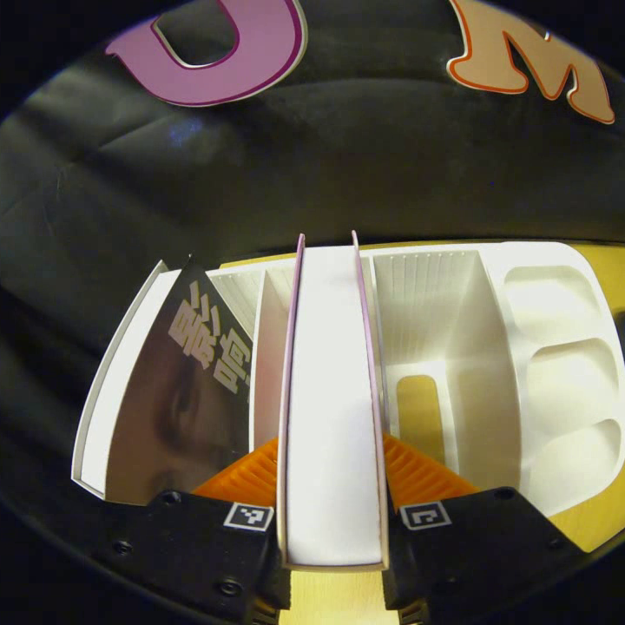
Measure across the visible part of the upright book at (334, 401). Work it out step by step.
Real size ≈ 4.3 cm
Edge pixels: (281, 401), (381, 401)
Apparent size = 381 - 281 = 100 px
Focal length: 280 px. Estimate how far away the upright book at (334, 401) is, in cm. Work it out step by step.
Distance from the camera = focal length × real size / apparent size = 280 × 4.3 / 100 = 12.0 cm
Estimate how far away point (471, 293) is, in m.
0.193
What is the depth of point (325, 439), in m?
0.102
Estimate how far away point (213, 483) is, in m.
0.083
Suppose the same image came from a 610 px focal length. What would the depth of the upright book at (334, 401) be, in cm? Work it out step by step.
Distance from the camera = focal length × real size / apparent size = 610 × 4.3 / 100 = 26.2 cm
